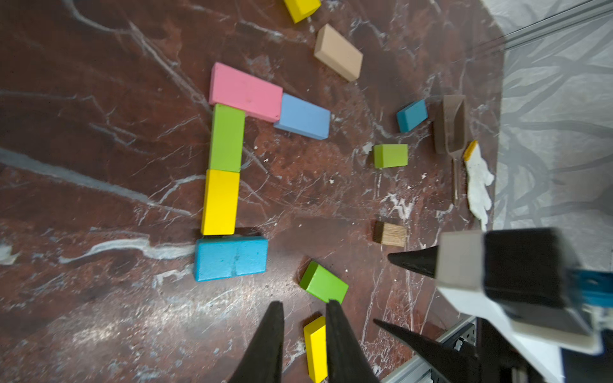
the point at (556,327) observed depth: 88 mm
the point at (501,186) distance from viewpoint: 674 mm
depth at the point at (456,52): 437 mm
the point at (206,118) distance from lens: 181 mm
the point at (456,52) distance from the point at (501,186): 464 mm
